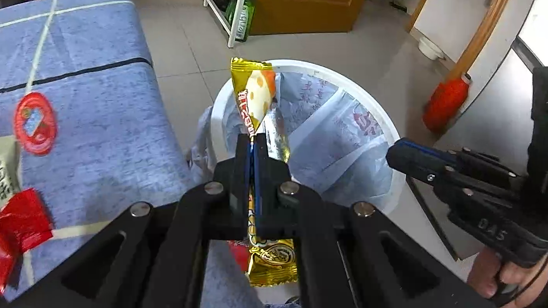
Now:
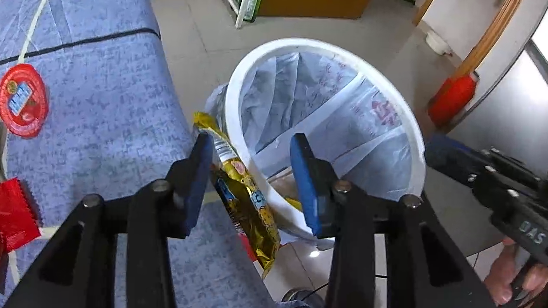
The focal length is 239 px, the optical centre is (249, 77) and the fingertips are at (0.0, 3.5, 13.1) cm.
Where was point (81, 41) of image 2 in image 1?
[83, 70]
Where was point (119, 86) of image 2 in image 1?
[118, 110]
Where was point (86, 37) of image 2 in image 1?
[87, 66]
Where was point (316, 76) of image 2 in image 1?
[299, 93]
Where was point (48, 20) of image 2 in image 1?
[51, 50]
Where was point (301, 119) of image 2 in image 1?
[287, 134]
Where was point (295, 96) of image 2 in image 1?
[280, 112]
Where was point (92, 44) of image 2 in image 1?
[92, 72]
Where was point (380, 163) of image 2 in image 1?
[363, 171]
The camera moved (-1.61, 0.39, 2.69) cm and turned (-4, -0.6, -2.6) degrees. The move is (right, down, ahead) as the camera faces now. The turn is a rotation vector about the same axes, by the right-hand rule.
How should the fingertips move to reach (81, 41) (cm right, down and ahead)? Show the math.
In image 1: (83, 70)
Lens distortion: too large to triangulate
Depth by eye: about 17.6 cm
Right of the camera: about -15.3 cm
Down from the camera: about -3.3 cm
Offset = (right, down, depth) - fingertips = (-15.3, -3.3, 17.6) - (0.0, 3.5, 13.1) = (-15.3, -6.8, 4.5) cm
Would the fingertips close on that exact spot? no
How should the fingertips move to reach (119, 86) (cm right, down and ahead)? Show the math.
In image 1: (118, 110)
Lens distortion: too large to triangulate
Depth by eye: about 15.9 cm
Right of the camera: about -9.7 cm
Down from the camera: about 0.7 cm
Offset = (right, down, depth) - fingertips = (-9.7, 0.7, 15.9) - (0.0, 3.5, 13.1) = (-9.7, -2.8, 2.8) cm
Would the fingertips close on that exact spot? no
